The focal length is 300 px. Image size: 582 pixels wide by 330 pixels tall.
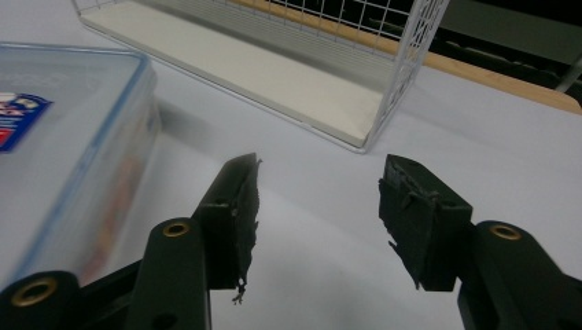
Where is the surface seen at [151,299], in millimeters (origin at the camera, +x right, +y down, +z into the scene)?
(-24, 23, 51)

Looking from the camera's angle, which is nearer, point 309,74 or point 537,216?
point 537,216

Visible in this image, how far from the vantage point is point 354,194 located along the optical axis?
9.25 inches

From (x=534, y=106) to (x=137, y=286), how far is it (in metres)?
0.44

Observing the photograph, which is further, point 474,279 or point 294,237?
point 294,237

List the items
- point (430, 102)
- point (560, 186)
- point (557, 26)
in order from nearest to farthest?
1. point (560, 186)
2. point (430, 102)
3. point (557, 26)

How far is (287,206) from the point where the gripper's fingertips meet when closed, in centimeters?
11.3

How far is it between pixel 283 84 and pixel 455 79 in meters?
0.23

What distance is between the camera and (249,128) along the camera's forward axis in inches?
10.91

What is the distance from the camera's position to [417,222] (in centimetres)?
8.0

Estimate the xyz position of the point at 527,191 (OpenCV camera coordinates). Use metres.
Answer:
(0.203, 0.023, 0.253)

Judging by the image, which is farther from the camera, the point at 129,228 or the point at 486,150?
the point at 486,150

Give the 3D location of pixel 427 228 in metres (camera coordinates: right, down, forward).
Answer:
(0.035, 0.016, 0.075)

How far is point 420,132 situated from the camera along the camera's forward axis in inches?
11.60

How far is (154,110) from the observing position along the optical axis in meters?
0.25

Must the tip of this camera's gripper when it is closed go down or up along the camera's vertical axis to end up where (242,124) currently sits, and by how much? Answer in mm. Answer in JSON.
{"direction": "up", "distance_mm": 44}

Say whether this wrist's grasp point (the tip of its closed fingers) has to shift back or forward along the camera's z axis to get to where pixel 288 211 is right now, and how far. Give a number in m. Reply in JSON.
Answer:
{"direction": "forward", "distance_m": 0.107}

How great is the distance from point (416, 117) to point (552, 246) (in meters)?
0.16

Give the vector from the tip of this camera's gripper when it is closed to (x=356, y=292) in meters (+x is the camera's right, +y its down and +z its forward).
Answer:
(0.032, 0.072, 0.071)

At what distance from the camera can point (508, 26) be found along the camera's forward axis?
1.32 meters

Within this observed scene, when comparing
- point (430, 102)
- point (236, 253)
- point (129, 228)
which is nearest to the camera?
point (236, 253)

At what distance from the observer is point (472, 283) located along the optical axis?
0.07 meters

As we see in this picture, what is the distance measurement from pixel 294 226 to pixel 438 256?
5.58 inches

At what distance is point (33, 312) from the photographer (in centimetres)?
5.1

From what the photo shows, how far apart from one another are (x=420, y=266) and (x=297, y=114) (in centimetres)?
21.7

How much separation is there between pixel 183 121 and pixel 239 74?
7.9cm

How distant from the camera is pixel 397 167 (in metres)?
0.09
